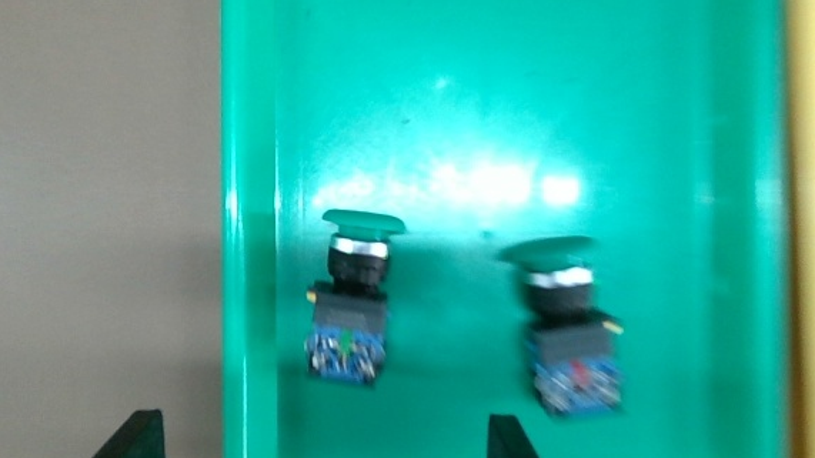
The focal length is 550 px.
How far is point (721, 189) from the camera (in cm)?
26.3
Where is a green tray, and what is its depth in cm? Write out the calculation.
Pixel: (505, 53)
Edge pixels: (223, 225), (785, 225)
Size in the image = 785 - 223 = 562 px
Physical size ≈ 25.6 cm
Depth = focal length × physical size / size in the image = 550 × 25.6 / 562 = 25.1 cm
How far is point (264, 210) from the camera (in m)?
0.28
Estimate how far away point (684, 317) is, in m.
0.27
